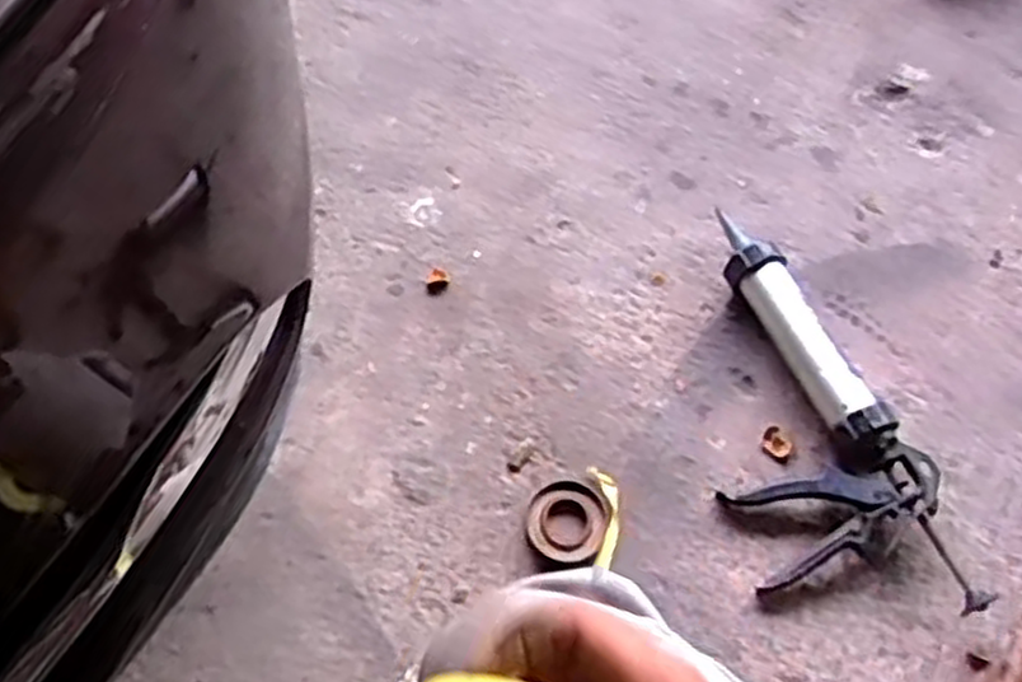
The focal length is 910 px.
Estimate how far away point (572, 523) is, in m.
0.871
